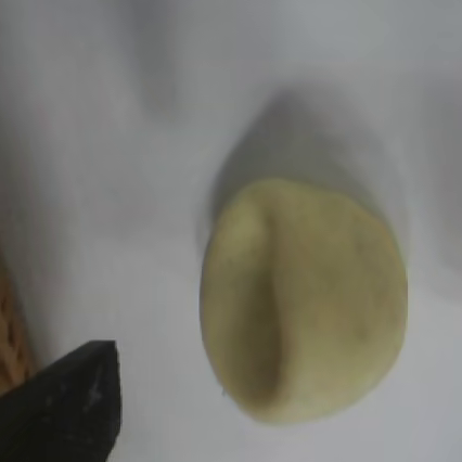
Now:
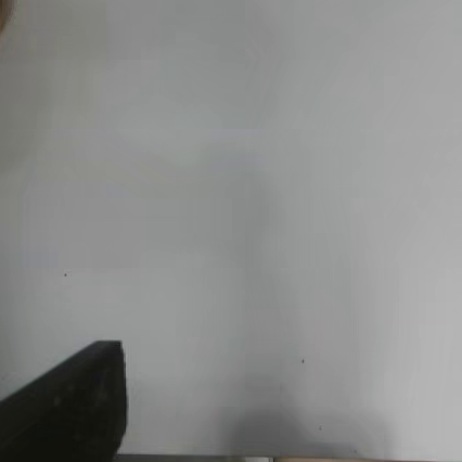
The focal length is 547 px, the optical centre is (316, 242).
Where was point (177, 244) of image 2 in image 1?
out of view
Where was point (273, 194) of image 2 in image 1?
out of view
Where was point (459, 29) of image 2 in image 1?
out of view
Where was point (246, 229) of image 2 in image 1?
out of view
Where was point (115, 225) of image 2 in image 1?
out of view
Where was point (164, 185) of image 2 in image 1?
out of view
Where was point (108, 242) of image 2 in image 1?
out of view
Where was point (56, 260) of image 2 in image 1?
out of view
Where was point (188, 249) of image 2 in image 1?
out of view
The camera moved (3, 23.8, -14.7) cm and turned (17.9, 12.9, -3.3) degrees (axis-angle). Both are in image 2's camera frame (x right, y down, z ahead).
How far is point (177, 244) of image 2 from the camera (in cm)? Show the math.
Same point in image 1: out of view, so can't triangulate
Depth: about 34.2 cm
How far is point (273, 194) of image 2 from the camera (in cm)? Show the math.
Same point in image 1: out of view, so can't triangulate
Depth: about 34.0 cm
